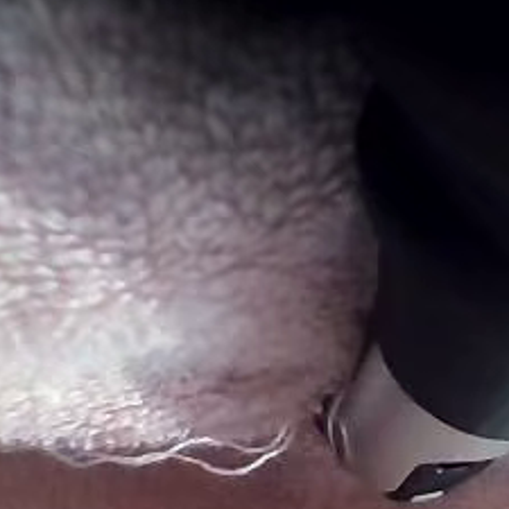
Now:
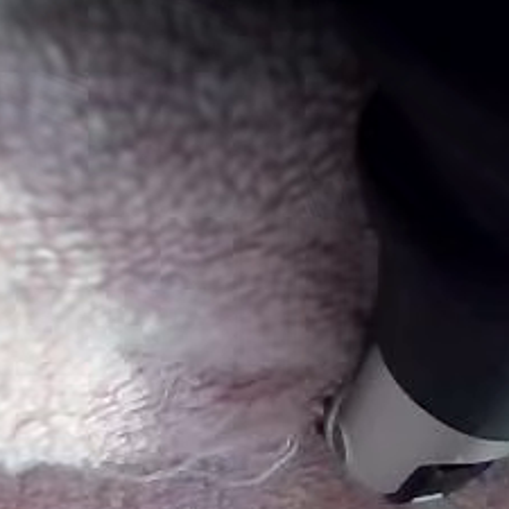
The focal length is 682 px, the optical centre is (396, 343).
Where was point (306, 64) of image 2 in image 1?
moved
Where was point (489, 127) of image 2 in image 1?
on the gripper
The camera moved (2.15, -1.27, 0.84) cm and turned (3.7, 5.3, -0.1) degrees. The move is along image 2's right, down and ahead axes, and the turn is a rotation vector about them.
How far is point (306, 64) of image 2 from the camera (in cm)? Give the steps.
Same point in image 1: it moved, so can't triangulate
Estimated depth ≈ 8.7 cm
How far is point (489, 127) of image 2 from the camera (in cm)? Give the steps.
Same point in image 1: it moves with the camera, so can't triangulate
Estimated depth ≈ 6.4 cm
